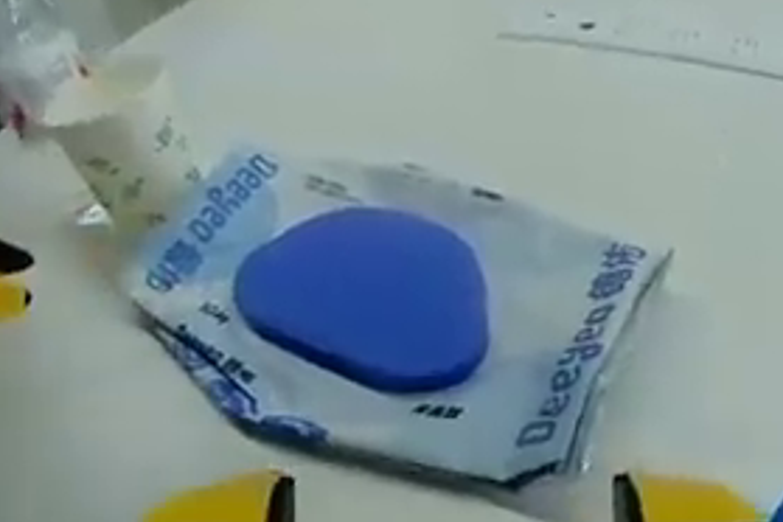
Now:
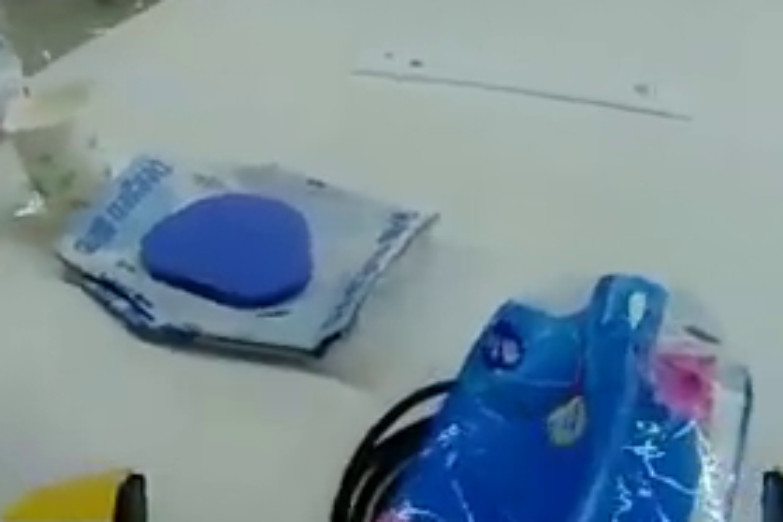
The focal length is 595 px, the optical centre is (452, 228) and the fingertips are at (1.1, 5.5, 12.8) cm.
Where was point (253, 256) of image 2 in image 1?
[400, 310]
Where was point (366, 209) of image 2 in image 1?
[560, 237]
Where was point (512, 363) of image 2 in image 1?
out of view
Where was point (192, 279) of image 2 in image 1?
[310, 341]
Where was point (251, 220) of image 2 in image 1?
[391, 250]
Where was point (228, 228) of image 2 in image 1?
[359, 262]
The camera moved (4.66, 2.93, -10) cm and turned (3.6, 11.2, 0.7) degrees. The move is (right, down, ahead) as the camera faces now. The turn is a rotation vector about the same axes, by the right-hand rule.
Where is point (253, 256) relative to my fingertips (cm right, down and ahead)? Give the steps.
In image 1: (400, 310)
Lens distortion: small
Corrected for the turn = (400, 310) rotated by (-3.6, -11.2, -0.7) degrees = (279, 354)
Parallax in y = 354 - 256 = 98 px
Pixels from centre = 354 - 228 = 126 px
Depth = (focal length * move down - pixels from centre * move ahead) / parallax = (595 * 2.93 - 126 * (-10)) / 98 = (1743.35 - (-1260)) / 98 = 3003.35 / 98 = 30.6 cm
Right of the camera: about -10.6 cm
Down from the camera: about 1.5 cm
From the fingertips = (right, down, depth) - fingertips = (-10.6, 1.5, 30.6) - (1.1, 5.5, 12.8) = (-11.7, -4.0, 17.8) cm
If I closed now, would that point be between the fingertips? no
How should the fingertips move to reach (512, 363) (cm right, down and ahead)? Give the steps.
In image 1: out of view, so can't triangulate
Depth by eye: about 20.9 cm
Right of the camera: about 2.2 cm
Down from the camera: about 4.9 cm
From the fingertips = (right, down, depth) - fingertips = (2.2, 4.9, 20.9) - (1.1, 5.5, 12.8) = (1.1, -0.6, 8.1) cm
If I closed now, would that point be between the fingertips? no
